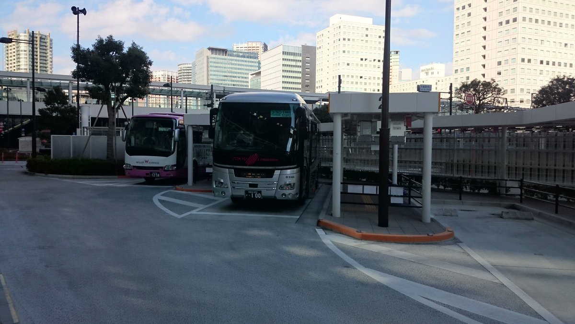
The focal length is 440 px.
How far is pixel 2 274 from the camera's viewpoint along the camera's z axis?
22.8 ft

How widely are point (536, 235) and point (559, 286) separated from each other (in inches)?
179

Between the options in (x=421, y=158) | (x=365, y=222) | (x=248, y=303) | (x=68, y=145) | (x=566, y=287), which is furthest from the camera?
(x=68, y=145)

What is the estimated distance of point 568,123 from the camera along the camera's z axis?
14.7 m

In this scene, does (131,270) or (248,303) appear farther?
(131,270)

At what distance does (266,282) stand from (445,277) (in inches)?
121

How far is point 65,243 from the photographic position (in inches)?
363

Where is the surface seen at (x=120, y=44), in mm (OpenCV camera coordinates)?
(-9714, -6810, 25703)

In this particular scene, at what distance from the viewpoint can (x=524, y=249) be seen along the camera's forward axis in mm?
9789

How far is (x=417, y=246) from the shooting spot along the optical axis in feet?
32.2

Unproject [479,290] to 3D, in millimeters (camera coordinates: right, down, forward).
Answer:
(2957, 1979, 6828)

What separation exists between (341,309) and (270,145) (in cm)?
794

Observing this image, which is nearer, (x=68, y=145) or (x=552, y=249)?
(x=552, y=249)

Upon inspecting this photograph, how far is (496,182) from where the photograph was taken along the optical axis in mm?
18234

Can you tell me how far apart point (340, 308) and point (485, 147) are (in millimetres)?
15183

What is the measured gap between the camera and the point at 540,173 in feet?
54.9

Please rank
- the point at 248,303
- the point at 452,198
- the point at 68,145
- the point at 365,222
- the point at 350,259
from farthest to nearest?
the point at 68,145 → the point at 452,198 → the point at 365,222 → the point at 350,259 → the point at 248,303

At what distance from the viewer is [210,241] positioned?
379 inches

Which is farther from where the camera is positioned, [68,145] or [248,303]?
[68,145]

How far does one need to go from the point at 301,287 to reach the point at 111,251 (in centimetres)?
410

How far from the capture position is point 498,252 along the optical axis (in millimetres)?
9523

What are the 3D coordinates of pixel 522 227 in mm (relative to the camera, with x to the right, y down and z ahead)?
(6568, 1821, 12383)

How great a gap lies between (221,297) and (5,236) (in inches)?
255
